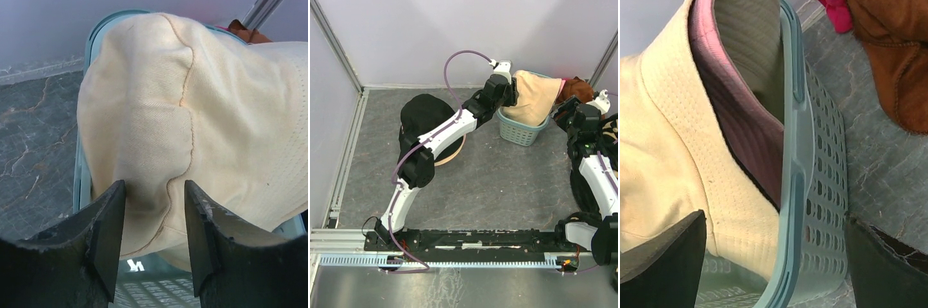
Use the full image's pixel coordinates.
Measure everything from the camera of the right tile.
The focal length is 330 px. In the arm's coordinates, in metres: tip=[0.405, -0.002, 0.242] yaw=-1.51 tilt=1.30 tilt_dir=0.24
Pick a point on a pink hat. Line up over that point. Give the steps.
Pink hat: pixel (740, 118)
Going straight down, the gripper lands at: (898, 267)
Gap right in the image ~ -0.036 m
Gap up in the image ~ 0.074 m
Image right, in the arm's axes = (cos(yaw), sin(yaw)) = (cos(-1.51), sin(-1.51)) = (0.061, -0.998)
Image up, in the arm's axes = (-sin(yaw), cos(yaw)) = (0.998, 0.061)
Move = gap right * image right + gap up * image up = -0.036 * (0.061, -0.998) + 0.074 * (0.998, 0.061) = (0.072, 0.040) m
Goal = tip + move = (0.405, -0.002) + (0.072, 0.040) = (0.477, 0.038) m
Distance to move = sqrt(0.072**2 + 0.040**2) = 0.082 m
Already lined up (within 0.02 m)? 0.082 >= 0.02, so no
